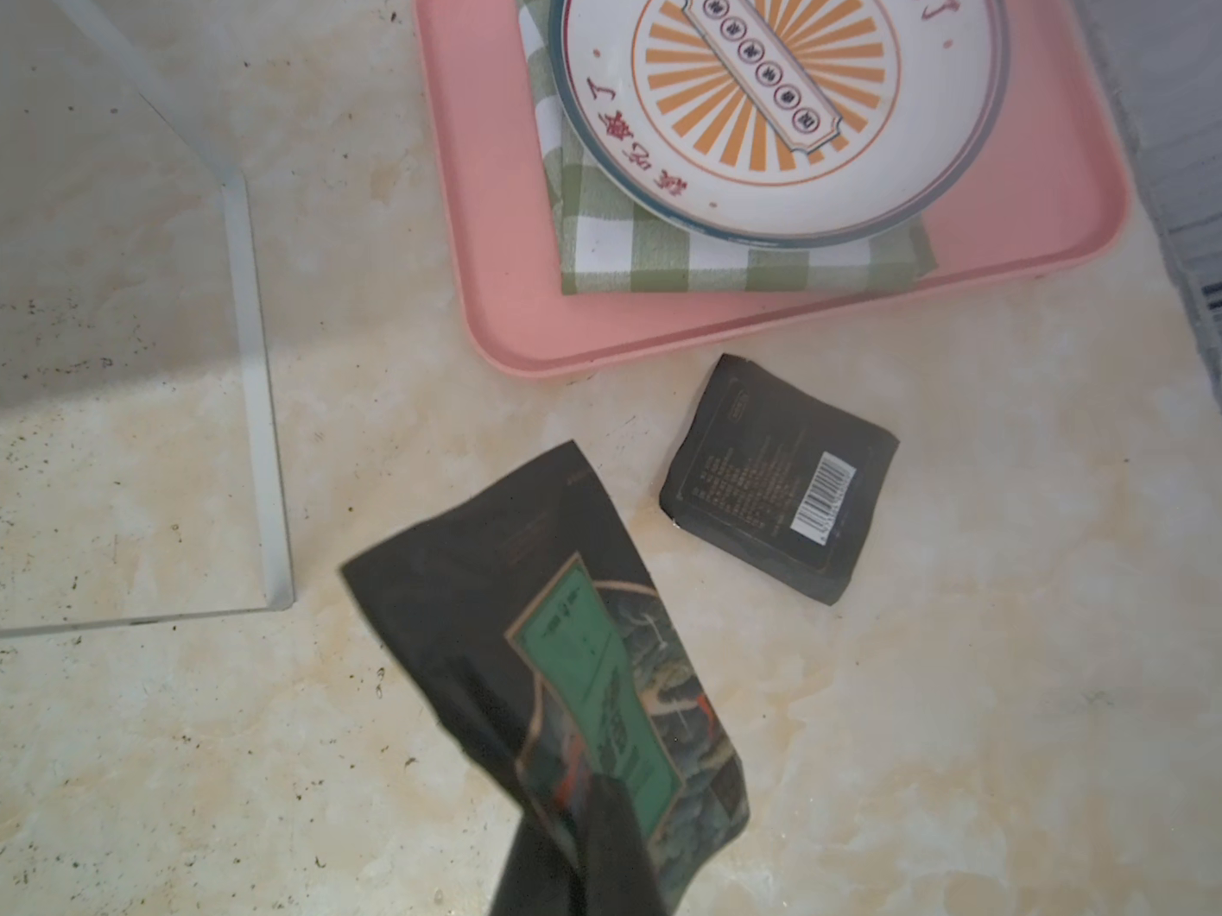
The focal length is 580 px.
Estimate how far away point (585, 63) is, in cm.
25.9
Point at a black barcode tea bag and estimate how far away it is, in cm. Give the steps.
Location: (782, 464)
Edge pixels: (688, 432), (870, 524)
Size in the image = sqrt((870 - 688)^2 + (524 - 432)^2) = 204 px
Actual size ≈ 8.4 cm
Distance from the camera = focal length * actual size / size in the image = 580 * 8.4 / 204 = 23.9 cm
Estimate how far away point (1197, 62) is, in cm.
28.4
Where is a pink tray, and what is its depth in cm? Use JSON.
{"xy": [1035, 205], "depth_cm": 26.8}
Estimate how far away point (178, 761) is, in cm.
24.4
